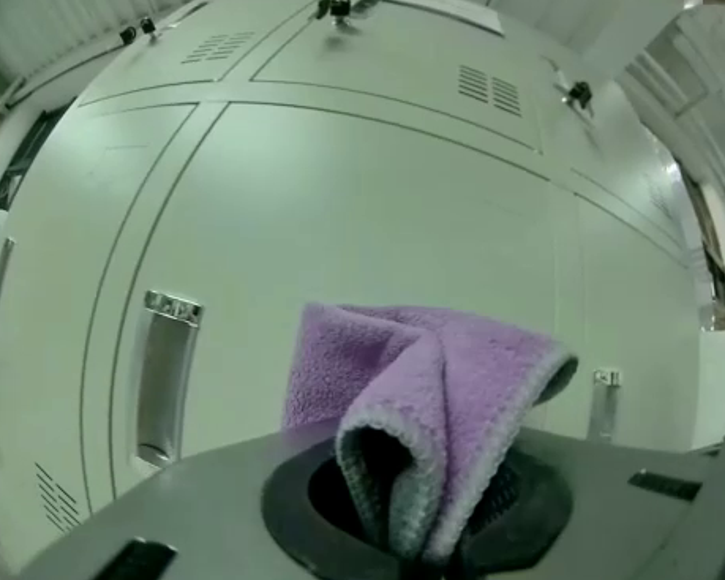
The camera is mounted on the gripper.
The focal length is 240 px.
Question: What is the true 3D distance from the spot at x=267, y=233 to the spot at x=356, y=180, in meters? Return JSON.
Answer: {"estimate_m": 0.058}

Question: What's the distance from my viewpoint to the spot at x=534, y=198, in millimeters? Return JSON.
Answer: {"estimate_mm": 141}

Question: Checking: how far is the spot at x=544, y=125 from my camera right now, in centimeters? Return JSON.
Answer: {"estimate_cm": 16.5}

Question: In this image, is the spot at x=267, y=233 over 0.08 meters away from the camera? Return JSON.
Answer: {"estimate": true}

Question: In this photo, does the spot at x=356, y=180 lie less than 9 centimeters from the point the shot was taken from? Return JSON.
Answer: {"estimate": false}

